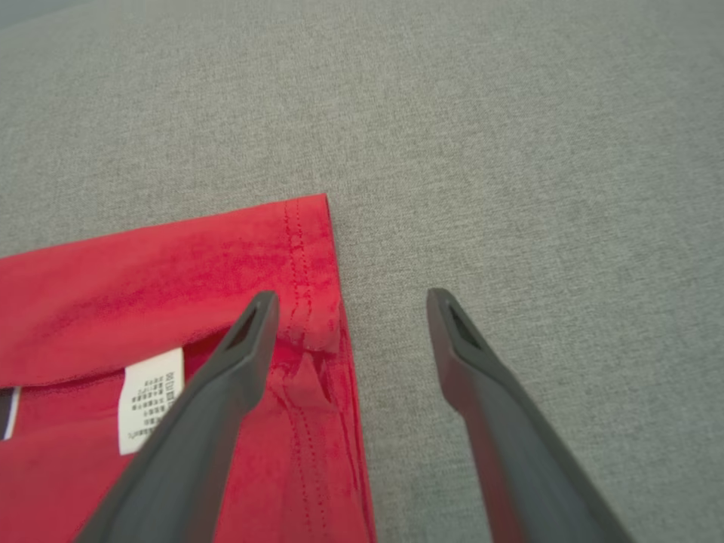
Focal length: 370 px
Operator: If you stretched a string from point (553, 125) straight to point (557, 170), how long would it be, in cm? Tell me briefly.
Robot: Approximately 2.7 cm.
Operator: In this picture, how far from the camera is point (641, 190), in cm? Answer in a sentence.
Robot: I'd say 17.1 cm.
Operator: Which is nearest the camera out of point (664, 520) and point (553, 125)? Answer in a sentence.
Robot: I'd say point (664, 520).
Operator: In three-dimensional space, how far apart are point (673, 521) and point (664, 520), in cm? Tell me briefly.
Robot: approx 0.3 cm
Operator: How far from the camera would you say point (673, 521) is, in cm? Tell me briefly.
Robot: 12.9 cm or so.
